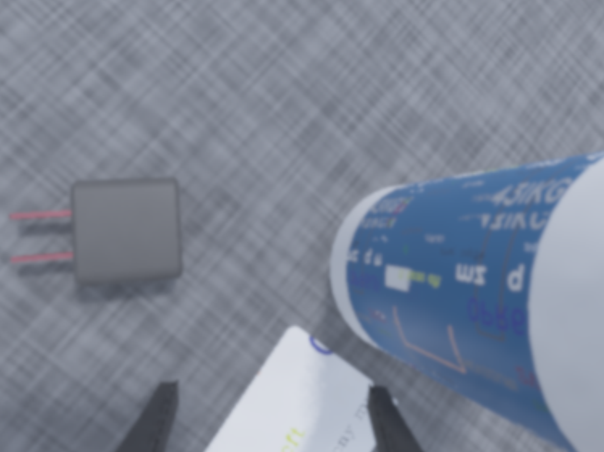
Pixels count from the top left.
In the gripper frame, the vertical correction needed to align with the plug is 2.0 inches up.
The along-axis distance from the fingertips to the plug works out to 0.3 inches.
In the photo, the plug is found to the left of the gripper.
